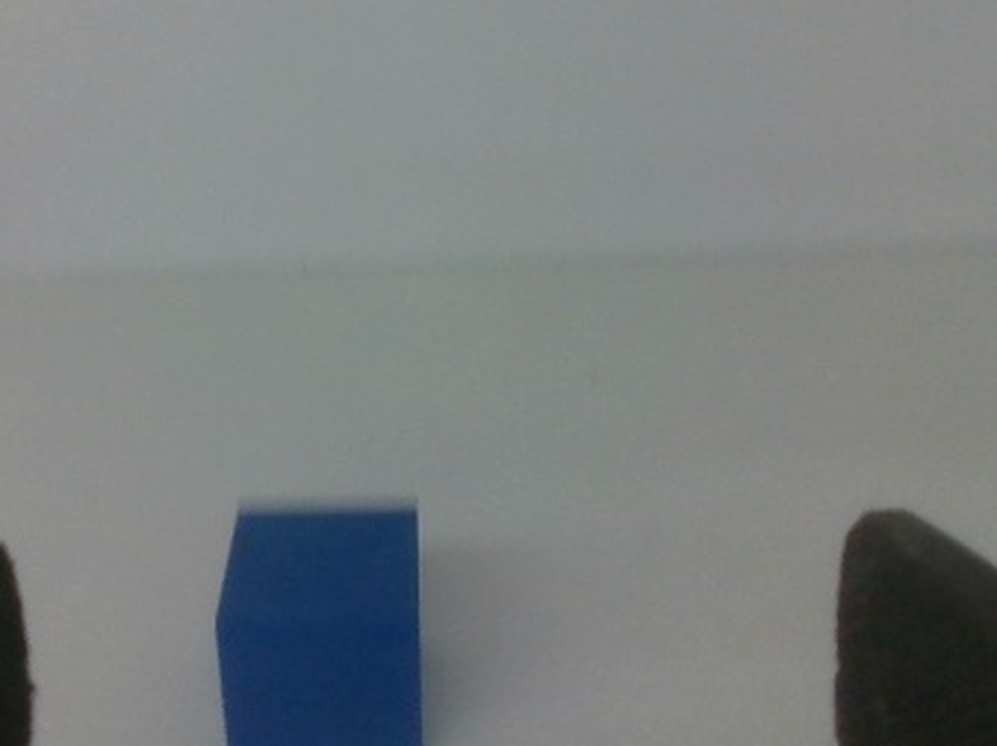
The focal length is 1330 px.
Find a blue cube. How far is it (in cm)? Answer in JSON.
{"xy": [322, 635], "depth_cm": 32.0}
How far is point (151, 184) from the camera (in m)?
0.626
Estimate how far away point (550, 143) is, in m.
0.624
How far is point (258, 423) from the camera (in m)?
0.521
